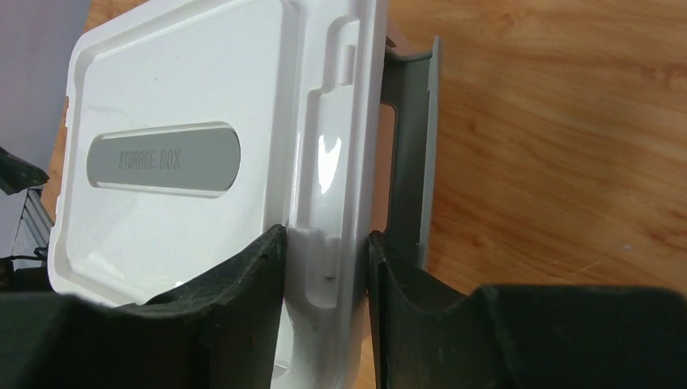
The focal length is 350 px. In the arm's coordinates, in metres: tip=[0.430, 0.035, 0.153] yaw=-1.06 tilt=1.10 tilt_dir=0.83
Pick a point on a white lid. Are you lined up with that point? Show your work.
White lid: pixel (235, 79)
Where the gripper would land, going straight down: (326, 234)
Gap right in the image ≈ -0.038 m
Gap up in the image ≈ 0.072 m
Image right, in the arm's axes = (cos(yaw), sin(yaw)) = (cos(-1.06), sin(-1.06)) = (0.489, -0.872)
Image up, in the arm's axes = (-sin(yaw), cos(yaw)) = (0.872, 0.489)
Move = gap right × image right + gap up × image up = -0.038 × (0.489, -0.872) + 0.072 × (0.872, 0.489) = (0.044, 0.068) m
New position = tip + move = (0.430, 0.035) + (0.044, 0.068) = (0.474, 0.103) m
Distance to move = √(0.044² + 0.068²) = 0.081 m
Lined up (within 0.02 m)? 0.081 ≥ 0.02, so no
